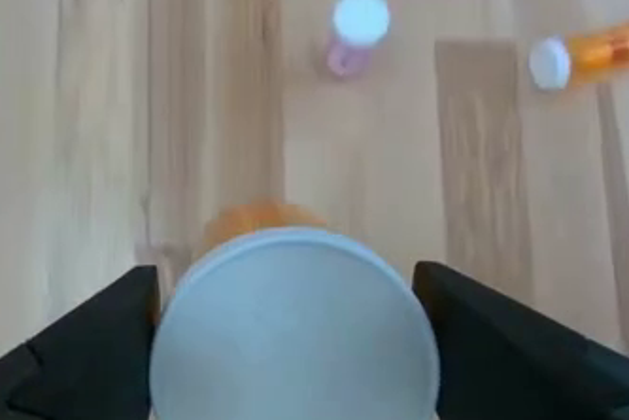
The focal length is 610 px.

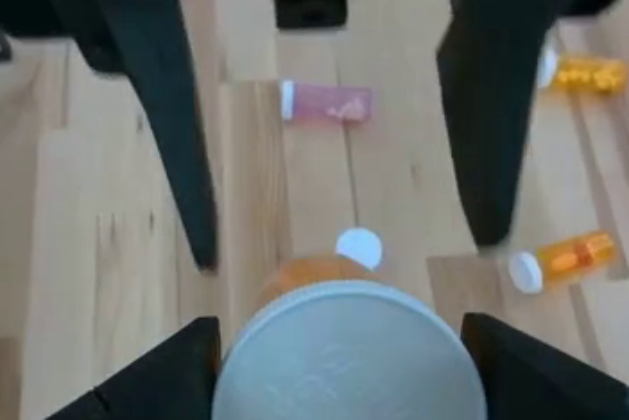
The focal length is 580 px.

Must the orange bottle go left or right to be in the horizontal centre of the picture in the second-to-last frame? left
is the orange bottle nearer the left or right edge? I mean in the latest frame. right
